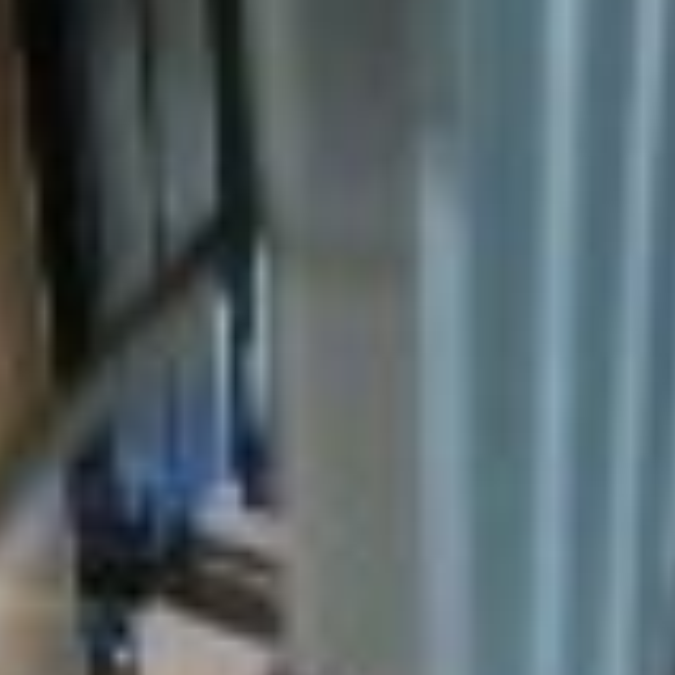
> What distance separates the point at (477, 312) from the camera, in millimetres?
The depth is 104 millimetres.
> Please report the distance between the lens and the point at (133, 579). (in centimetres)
Depth: 27 centimetres.
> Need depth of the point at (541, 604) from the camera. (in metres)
The depth is 0.16 metres.
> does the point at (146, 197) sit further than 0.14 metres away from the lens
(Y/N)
Y
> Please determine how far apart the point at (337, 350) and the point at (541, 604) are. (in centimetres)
Looks like 8 centimetres.
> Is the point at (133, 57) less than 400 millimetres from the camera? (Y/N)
Y
